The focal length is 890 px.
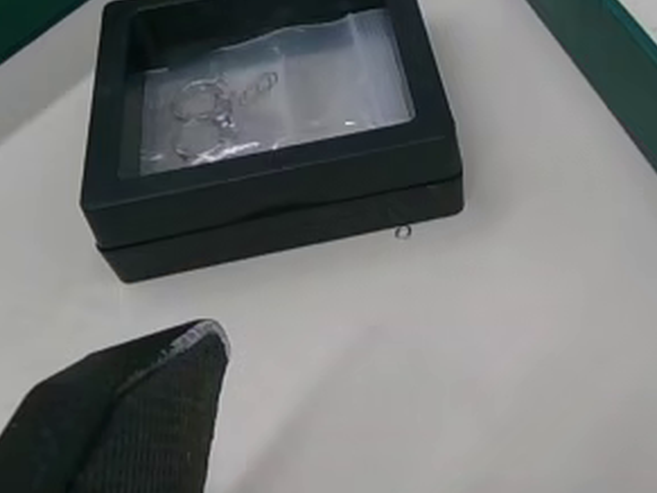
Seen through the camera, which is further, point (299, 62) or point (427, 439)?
point (299, 62)

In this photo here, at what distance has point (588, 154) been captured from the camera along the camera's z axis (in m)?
0.18

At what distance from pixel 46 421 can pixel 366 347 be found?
88 mm

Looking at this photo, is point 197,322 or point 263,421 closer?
point 197,322

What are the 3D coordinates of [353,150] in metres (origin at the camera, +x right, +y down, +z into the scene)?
(0.005, -0.017, 0.159)

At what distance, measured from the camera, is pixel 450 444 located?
0.14 meters

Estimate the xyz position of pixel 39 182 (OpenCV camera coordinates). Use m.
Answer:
(-0.063, -0.014, 0.206)

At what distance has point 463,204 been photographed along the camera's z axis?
0.17m

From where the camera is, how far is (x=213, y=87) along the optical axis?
7.83 inches

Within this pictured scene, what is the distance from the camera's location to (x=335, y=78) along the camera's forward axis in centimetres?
19.7

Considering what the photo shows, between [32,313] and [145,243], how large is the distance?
2.9cm

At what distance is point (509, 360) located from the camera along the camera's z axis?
0.480 ft

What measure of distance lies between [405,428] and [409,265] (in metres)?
0.04

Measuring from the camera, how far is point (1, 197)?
206mm

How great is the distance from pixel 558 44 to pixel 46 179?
120 millimetres

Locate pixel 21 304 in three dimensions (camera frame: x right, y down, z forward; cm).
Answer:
(-5.9, 1.2, 18.1)

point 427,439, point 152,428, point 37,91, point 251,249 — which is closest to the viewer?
point 152,428

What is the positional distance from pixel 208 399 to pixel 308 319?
0.06 metres

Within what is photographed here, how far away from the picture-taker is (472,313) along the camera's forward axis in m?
0.15

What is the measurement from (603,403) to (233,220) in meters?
0.07

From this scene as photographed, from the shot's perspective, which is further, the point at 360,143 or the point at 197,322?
the point at 360,143

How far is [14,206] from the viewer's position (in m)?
0.20

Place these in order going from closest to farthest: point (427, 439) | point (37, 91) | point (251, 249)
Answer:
1. point (427, 439)
2. point (251, 249)
3. point (37, 91)
